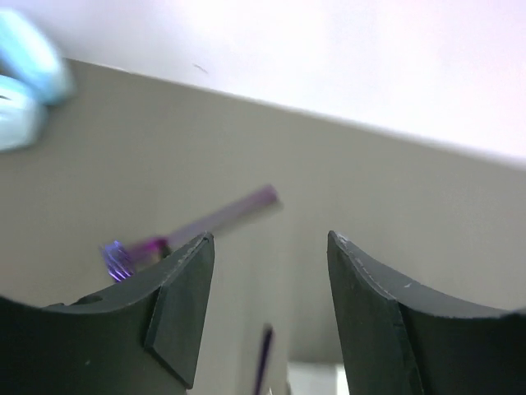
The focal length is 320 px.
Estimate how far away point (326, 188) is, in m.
0.461
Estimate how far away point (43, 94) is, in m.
0.374
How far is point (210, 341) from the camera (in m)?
0.344
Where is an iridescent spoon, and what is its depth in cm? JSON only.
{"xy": [123, 259], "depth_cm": 35.3}
